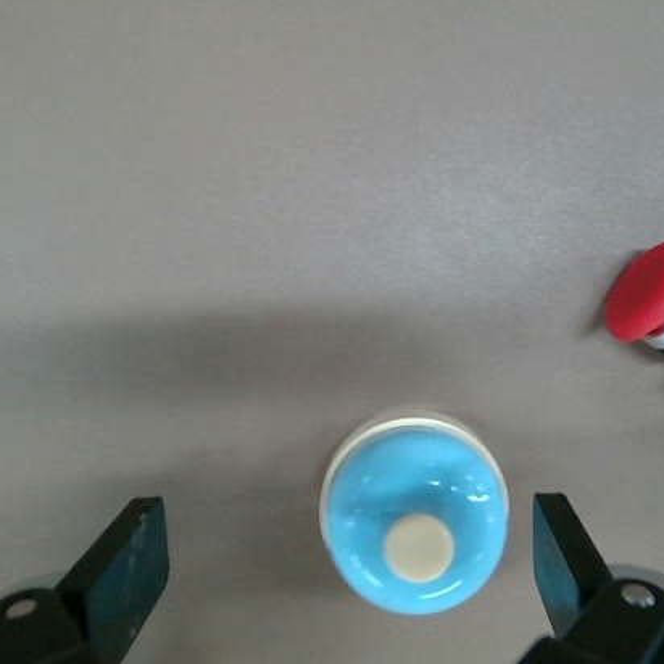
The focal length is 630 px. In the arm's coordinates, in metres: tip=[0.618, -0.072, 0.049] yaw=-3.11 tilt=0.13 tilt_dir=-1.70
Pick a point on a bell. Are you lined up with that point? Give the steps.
Bell: at (411, 532)
Going straight down, the gripper lands at: (352, 471)
Error right in the image ≈ 0.018 m
Error up in the image ≈ -0.014 m
Image right, in the arm's axes = (cos(yaw), sin(yaw)) = (cos(-3.11), sin(-3.11)) = (-1.000, -0.032)
Image up, in the arm's axes = (-sin(yaw), cos(yaw)) = (0.032, -1.000)
Move = error right × image right + error up × image up = 0.018 × (-1.000, -0.032) + (-0.014) × (0.032, -1.000) = (-0.018, 0.013) m
Target = tip + move = (0.618, -0.072) + (-0.018, 0.013) = (0.600, -0.059) m
Length of the move = √((-0.018)² + 0.013²) = 0.022 m
Lined up (within 0.02 m)? 0.022 ≥ 0.02, so no
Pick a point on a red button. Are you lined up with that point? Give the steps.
Red button: at (658, 294)
Going straight down, the gripper lands at: (352, 471)
Error right in the image ≈ 0.097 m
Error up in the image ≈ 0.055 m
Image right, in the arm's axes = (cos(yaw), sin(yaw)) = (cos(-3.11), sin(-3.11)) = (-1.000, -0.032)
Image up, in the arm's axes = (-sin(yaw), cos(yaw)) = (0.032, -1.000)
Move = error right × image right + error up × image up = 0.097 × (-1.000, -0.032) + 0.055 × (0.032, -1.000) = (-0.095, -0.058) m
Target = tip + move = (0.618, -0.072) + (-0.095, -0.058) = (0.523, -0.130) m
Length of the move = √((-0.095)² + (-0.058)²) = 0.111 m
Lined up (within 0.02 m)? 0.111 ≥ 0.02, so no
